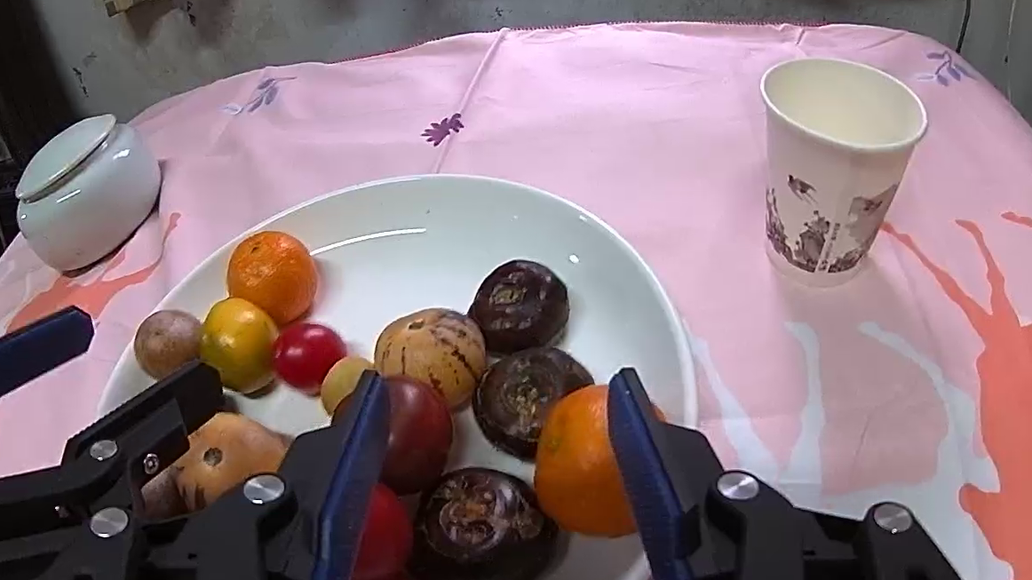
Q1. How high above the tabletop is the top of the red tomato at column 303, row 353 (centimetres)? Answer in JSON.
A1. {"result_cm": 2.7}

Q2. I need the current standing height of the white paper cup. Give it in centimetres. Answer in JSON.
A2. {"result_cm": 7.8}

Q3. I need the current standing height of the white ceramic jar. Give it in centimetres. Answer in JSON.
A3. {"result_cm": 7.7}

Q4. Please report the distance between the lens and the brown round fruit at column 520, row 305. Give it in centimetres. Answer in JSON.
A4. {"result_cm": 21.3}

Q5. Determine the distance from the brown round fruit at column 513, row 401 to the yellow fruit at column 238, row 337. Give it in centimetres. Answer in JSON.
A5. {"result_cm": 12.0}

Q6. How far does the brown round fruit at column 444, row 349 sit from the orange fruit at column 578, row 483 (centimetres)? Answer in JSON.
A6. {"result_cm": 7.0}

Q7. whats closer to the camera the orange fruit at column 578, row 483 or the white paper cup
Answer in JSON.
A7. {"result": "orange fruit"}

